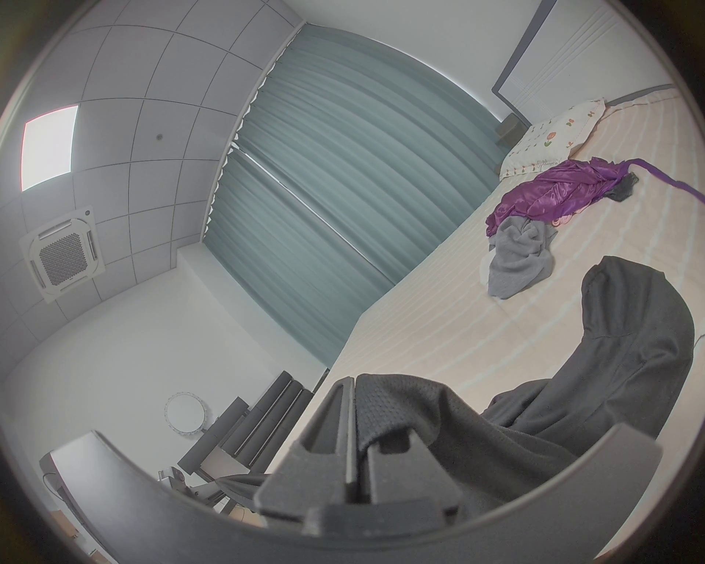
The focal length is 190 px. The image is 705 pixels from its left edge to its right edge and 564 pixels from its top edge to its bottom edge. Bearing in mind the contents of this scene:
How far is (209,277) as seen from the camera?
7.735ft

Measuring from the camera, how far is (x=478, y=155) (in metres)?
1.154

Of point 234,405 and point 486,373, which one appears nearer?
point 486,373

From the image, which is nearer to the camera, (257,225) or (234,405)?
(234,405)

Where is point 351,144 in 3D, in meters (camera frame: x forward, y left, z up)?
(1.431, 0.000, 1.202)

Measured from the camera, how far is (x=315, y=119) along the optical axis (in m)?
1.422

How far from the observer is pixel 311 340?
2.538 m

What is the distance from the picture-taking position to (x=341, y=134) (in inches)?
55.93

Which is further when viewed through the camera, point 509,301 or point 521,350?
point 509,301

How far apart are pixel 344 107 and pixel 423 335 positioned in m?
1.887

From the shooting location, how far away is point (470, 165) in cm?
121.0

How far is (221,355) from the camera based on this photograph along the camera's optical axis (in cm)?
213.3

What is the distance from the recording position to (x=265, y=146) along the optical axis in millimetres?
1667

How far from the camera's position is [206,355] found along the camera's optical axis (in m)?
2.010

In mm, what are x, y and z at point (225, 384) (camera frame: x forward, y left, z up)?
(1948, 1588, -1280)

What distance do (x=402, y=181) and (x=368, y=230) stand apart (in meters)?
0.515

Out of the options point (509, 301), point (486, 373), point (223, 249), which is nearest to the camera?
point (486, 373)

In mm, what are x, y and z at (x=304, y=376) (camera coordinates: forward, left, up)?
(2391, 638, -1279)

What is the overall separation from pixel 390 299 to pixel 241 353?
2.233 metres

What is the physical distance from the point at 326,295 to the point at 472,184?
5.907ft

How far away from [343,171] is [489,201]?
1.198 m

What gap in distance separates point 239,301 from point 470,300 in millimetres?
2766

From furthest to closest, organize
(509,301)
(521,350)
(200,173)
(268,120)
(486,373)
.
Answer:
(200,173) > (268,120) > (509,301) > (486,373) > (521,350)
